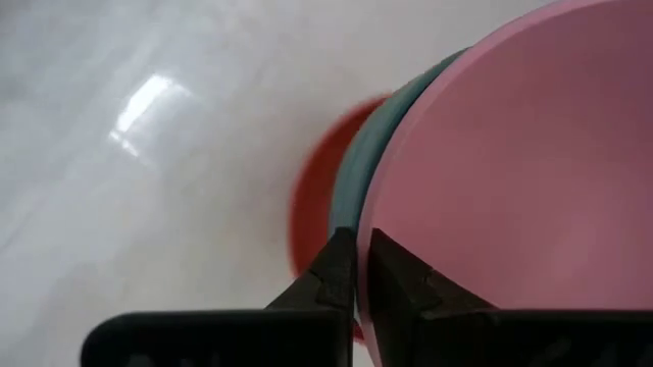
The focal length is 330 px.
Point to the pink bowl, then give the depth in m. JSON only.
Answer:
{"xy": [531, 174], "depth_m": 0.127}

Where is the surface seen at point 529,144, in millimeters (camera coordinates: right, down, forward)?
(75, -16, 123)

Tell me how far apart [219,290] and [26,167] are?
0.138 meters

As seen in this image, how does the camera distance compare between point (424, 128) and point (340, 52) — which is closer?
point (424, 128)

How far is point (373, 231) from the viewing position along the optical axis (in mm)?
102

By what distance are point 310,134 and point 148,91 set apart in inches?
4.33

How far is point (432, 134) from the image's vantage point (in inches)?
4.33

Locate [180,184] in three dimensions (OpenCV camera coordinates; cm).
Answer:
(-10.0, -0.2, 22.0)

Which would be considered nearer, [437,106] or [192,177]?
[437,106]

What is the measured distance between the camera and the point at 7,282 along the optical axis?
0.194m

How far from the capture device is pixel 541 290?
0.135 meters

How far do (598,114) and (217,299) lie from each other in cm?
24.0

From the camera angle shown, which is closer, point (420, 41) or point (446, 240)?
point (446, 240)

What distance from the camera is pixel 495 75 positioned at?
4.18 inches

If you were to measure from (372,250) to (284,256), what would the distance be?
0.172 m

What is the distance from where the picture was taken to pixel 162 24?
0.675 ft

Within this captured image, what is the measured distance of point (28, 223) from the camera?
19.4 centimetres

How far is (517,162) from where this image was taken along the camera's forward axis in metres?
0.125
